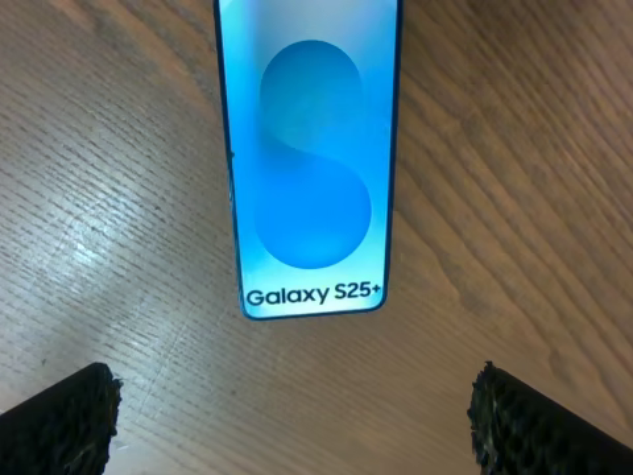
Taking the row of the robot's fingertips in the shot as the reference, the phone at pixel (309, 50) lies above it.
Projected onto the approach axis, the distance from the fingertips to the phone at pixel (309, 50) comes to 12 centimeters.
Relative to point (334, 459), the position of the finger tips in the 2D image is higher.
